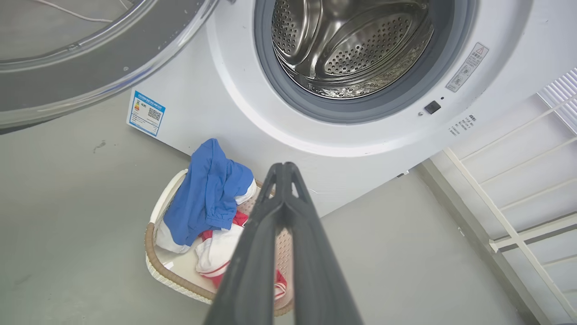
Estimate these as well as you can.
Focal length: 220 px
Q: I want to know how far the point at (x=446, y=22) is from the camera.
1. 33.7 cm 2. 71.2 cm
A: 1
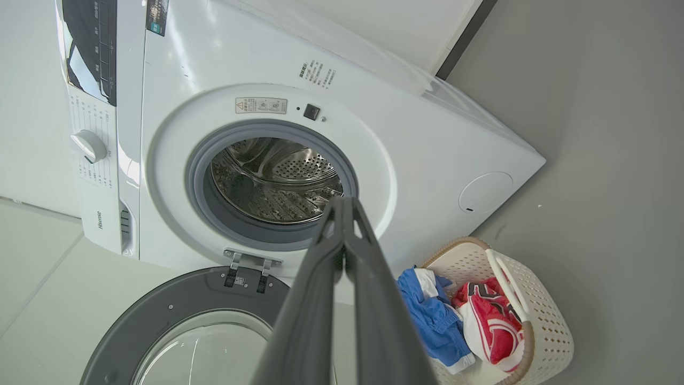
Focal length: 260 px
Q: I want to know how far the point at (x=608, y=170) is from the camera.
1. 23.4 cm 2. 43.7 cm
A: 2
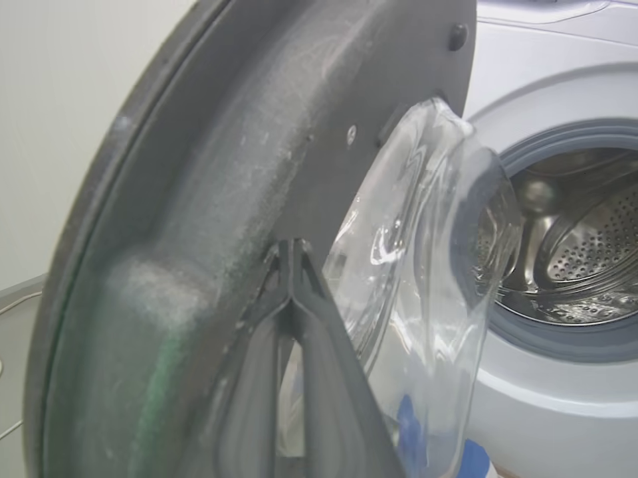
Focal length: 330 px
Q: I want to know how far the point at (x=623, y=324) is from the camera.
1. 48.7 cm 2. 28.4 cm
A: 1
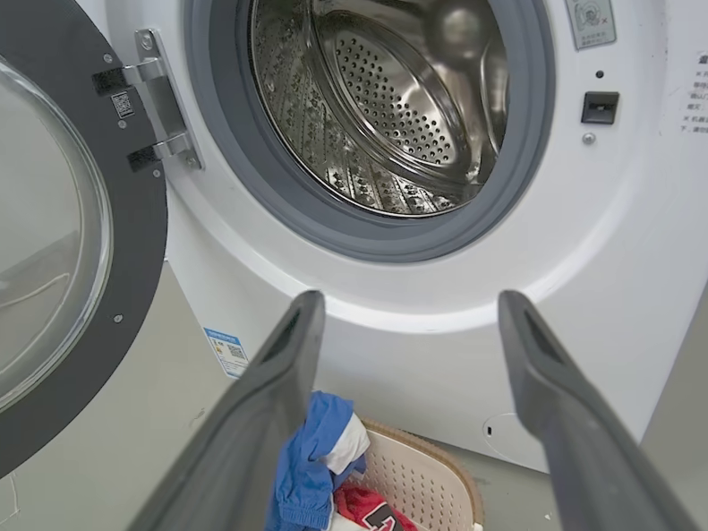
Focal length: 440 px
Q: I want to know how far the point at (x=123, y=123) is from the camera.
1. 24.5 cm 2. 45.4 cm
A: 2
